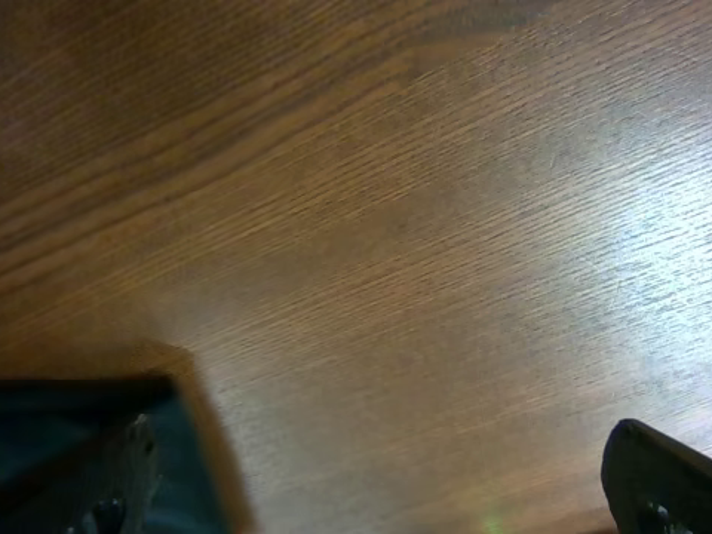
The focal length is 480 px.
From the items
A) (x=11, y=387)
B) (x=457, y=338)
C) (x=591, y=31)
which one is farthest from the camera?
(x=11, y=387)

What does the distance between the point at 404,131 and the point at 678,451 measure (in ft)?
0.497

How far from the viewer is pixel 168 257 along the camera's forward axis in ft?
0.746

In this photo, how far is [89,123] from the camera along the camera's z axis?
202 millimetres

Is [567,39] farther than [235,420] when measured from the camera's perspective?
No

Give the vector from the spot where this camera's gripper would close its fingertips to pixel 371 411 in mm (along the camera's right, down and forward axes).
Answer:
(4, 45, 169)

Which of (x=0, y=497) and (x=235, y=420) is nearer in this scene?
(x=0, y=497)

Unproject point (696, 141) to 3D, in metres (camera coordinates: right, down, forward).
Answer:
(0.140, -0.051, 0.189)

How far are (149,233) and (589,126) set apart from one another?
19.6 centimetres

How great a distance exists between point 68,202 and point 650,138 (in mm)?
250

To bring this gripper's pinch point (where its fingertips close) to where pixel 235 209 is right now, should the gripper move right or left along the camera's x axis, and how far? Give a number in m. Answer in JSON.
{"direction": "left", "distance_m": 0.057}

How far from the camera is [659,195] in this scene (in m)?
0.200

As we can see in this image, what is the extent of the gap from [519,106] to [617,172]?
52 mm

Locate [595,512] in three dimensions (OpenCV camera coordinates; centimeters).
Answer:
(15.0, 15.4, 29.2)

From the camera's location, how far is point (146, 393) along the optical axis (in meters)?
0.266

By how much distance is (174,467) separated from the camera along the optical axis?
291mm

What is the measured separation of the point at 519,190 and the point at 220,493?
25.1cm

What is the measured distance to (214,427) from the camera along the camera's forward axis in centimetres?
27.5

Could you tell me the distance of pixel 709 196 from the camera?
19.9cm

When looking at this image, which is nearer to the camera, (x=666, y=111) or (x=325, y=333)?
(x=666, y=111)

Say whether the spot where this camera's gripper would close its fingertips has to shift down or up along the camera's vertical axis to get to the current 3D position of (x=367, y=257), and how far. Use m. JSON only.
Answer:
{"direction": "up", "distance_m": 0.039}

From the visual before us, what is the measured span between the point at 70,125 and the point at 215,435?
0.176 m

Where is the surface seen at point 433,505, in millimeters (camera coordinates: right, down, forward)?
(48, 147, 295)

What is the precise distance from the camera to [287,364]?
0.252m

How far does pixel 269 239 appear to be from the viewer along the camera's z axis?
0.723 ft

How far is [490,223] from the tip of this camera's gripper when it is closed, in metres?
0.139

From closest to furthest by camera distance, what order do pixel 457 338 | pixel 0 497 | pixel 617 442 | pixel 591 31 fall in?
pixel 0 497
pixel 617 442
pixel 591 31
pixel 457 338
